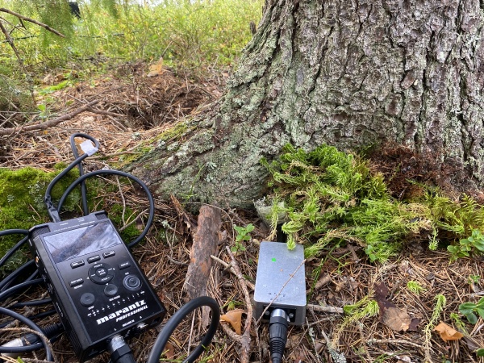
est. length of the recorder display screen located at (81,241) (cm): 7.8
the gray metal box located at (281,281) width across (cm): 5.5
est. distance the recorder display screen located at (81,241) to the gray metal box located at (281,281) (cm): 22.8
